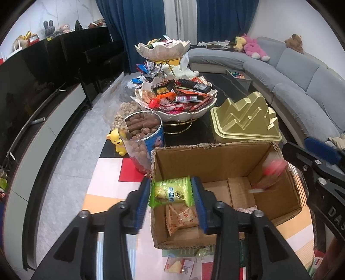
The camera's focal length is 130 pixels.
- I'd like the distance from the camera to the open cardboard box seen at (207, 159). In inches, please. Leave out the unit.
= 9.1
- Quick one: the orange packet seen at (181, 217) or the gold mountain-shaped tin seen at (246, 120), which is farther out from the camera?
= gold mountain-shaped tin
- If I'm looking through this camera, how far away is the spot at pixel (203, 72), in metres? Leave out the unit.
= 1.531
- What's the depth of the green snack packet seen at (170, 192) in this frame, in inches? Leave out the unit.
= 4.5
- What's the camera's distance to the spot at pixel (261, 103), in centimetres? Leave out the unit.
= 24.7
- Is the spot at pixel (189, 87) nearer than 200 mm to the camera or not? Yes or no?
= No
